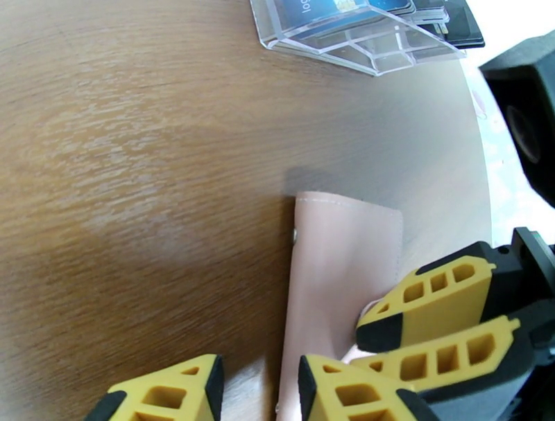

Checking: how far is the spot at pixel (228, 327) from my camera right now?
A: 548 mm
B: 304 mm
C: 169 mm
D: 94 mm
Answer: D: 94 mm
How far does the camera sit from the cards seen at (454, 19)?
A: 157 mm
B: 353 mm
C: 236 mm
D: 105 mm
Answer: D: 105 mm
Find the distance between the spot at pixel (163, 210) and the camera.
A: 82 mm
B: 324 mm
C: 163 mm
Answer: A: 82 mm
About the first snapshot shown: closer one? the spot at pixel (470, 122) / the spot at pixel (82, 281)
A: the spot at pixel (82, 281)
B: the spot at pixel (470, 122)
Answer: A: the spot at pixel (82, 281)
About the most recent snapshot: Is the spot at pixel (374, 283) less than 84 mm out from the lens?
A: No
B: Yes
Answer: A: No
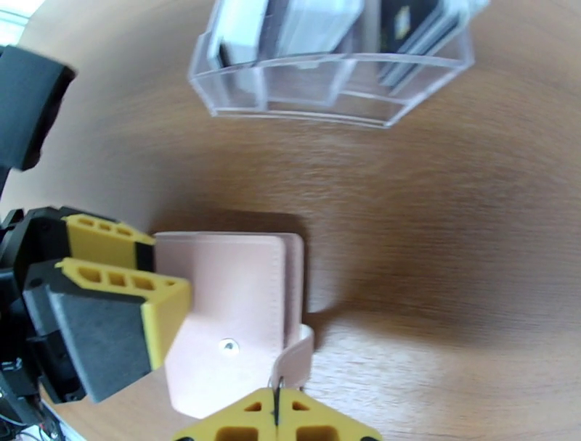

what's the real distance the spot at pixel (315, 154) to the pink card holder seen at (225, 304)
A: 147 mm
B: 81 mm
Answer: B: 81 mm
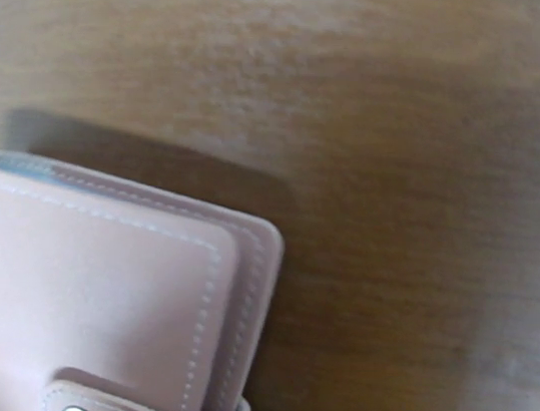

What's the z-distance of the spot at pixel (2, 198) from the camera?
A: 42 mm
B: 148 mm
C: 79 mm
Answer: C: 79 mm
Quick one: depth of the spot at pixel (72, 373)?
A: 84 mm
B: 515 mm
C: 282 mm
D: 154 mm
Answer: A: 84 mm
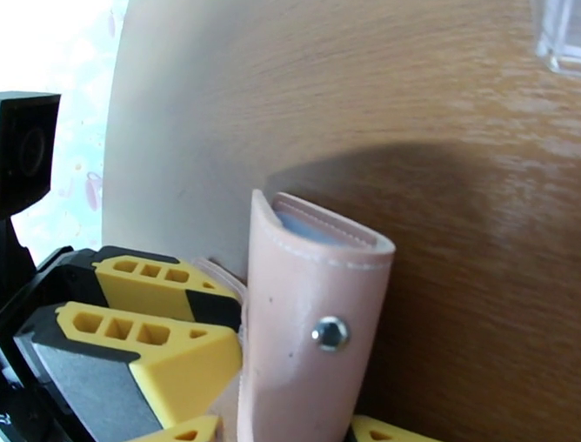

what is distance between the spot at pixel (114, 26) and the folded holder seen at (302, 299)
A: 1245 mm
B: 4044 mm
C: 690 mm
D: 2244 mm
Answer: C: 690 mm
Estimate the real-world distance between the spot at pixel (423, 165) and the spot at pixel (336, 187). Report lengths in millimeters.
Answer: 31 mm
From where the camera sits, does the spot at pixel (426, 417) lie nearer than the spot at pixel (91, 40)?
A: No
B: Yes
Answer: B: Yes
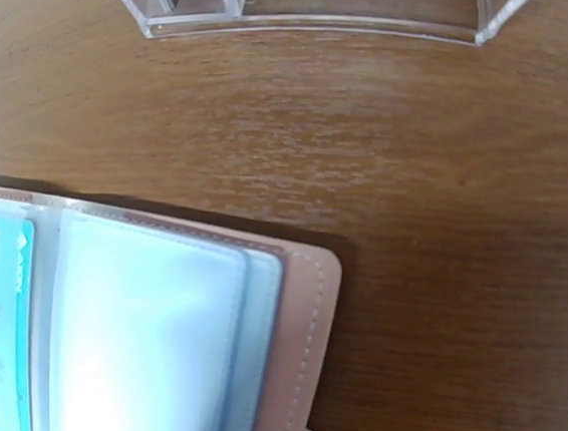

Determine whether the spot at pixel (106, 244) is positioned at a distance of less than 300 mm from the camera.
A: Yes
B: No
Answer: A: Yes
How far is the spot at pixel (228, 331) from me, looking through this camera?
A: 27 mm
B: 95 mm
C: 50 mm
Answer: B: 95 mm
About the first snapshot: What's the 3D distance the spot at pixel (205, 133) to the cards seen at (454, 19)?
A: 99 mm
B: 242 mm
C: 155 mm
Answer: C: 155 mm
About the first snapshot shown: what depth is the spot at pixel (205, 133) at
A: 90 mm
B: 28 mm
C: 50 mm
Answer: A: 90 mm
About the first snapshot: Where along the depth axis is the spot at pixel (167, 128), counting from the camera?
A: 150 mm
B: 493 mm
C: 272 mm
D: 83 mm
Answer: D: 83 mm
